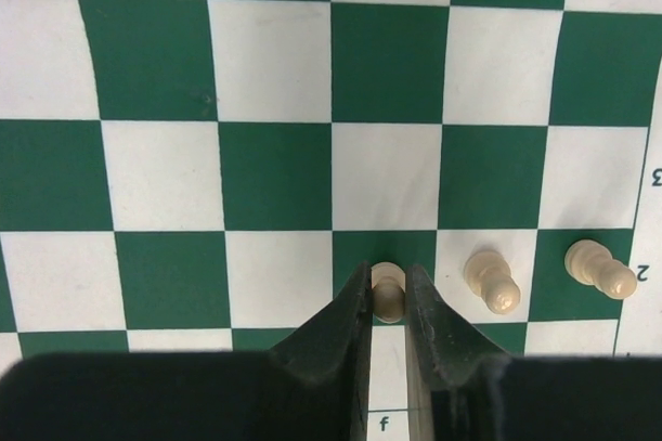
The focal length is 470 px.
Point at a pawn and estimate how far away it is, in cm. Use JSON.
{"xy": [597, 271], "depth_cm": 15.7}
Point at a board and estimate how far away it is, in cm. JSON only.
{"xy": [231, 122], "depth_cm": 15.2}
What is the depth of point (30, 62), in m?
0.14
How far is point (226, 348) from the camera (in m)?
0.18
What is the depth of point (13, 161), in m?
0.15
